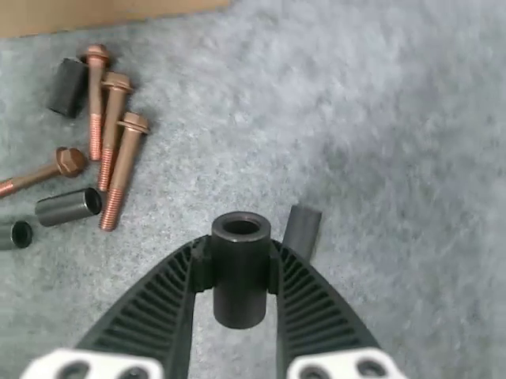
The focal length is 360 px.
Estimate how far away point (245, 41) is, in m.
0.230
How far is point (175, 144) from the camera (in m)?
0.229
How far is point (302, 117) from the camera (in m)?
0.220
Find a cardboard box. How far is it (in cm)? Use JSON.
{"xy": [24, 17], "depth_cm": 22.0}
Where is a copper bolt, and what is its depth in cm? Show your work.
Position in the image: (134, 122)
Edges: (115, 228), (135, 114)
Size in pixels = sqrt((135 - 115)^2 + (228 - 114)^2) = 116 px
True size: about 7.3 cm
Depth = focal length * true size / size in pixels = 360 * 7.3 / 116 = 22.7 cm
